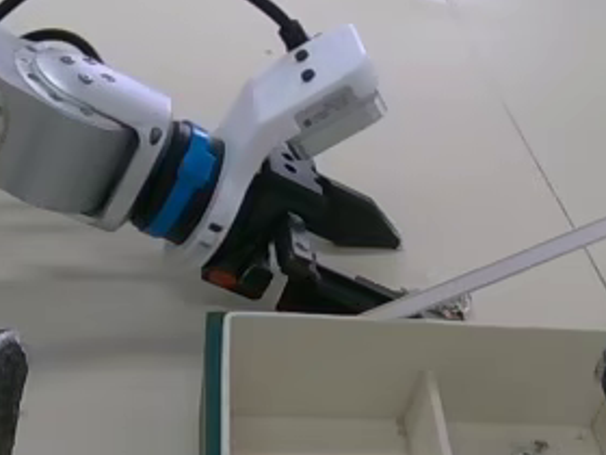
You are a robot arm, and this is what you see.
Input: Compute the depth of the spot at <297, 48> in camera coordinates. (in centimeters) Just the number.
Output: 36.0
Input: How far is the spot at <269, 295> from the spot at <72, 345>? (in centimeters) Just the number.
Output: 8.7
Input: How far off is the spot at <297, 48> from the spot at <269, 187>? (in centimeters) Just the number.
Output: 5.9
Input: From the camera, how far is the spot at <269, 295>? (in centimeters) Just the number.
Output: 36.9
